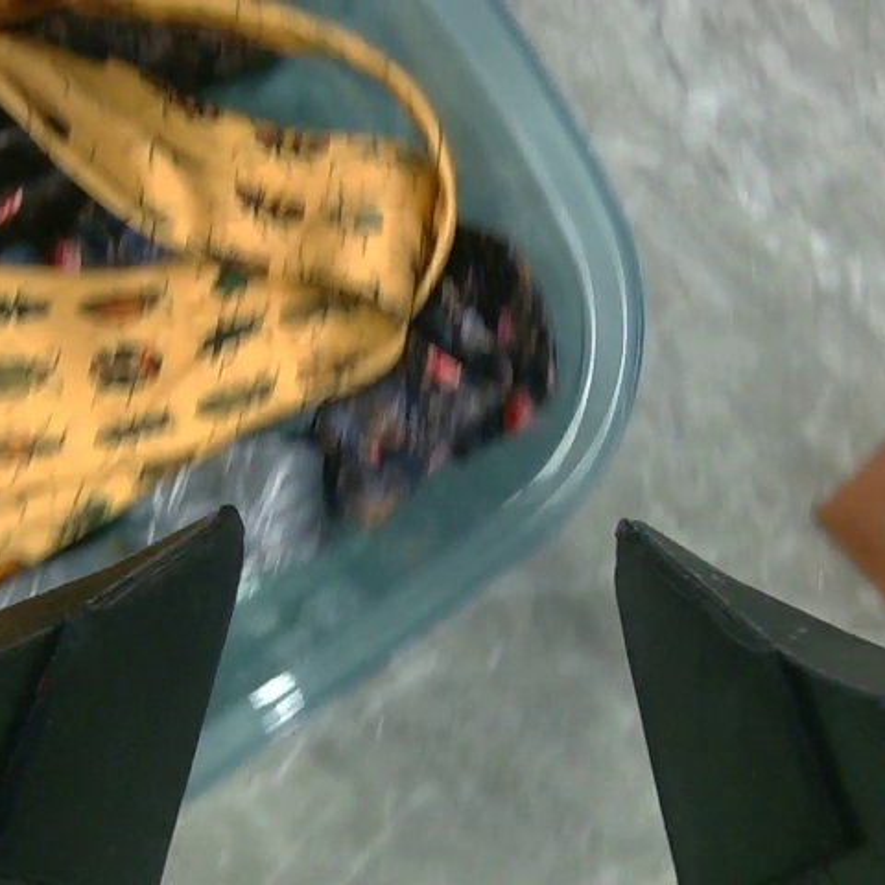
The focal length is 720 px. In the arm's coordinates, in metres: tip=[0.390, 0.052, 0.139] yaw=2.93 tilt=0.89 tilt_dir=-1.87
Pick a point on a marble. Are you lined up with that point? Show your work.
Marble: at (828, 165)
Going straight down, the gripper lands at: (409, 500)
Gap right in the image ≈ 0.163 m
Gap up in the image ≈ 0.131 m
Image right, in the arm's axes = (cos(yaw), sin(yaw)) = (cos(2.93), sin(2.93)) = (-0.978, 0.210)
Image up, in the arm's axes = (-sin(yaw), cos(yaw)) = (-0.210, -0.978)
Move = gap right · image right + gap up · image up = 0.163 · (-0.978, 0.210) + 0.131 · (-0.210, -0.978) = (-0.187, -0.094) m
New position = tip + move = (0.390, 0.052) + (-0.187, -0.094) = (0.203, -0.042) m
Length of the move = √((-0.187)² + (-0.094)²) = 0.209 m
Lined up (within 0.02 m)? 0.209 ≥ 0.02, so no
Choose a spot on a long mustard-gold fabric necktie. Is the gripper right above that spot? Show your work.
Long mustard-gold fabric necktie: at (37, 395)
Going straight down, the gripper lands at: (409, 500)
Gap right in the image ≈ -0.117 m
Gap up in the image ≈ 0.033 m
Image right, in the arm's axes = (cos(yaw), sin(yaw)) = (cos(2.93), sin(2.93)) = (-0.978, 0.210)
Image up, in the arm's axes = (-sin(yaw), cos(yaw)) = (-0.210, -0.978)
Move = gap right · image right + gap up · image up = -0.117 · (-0.978, 0.210) + 0.033 · (-0.210, -0.978) = (0.107, -0.057) m
New position = tip + move = (0.390, 0.052) + (0.107, -0.057) = (0.497, -0.005) m
Length of the move = √(0.107² + (-0.057)²) = 0.121 m
Lined up (within 0.02 m)? 0.121 ≥ 0.02, so no
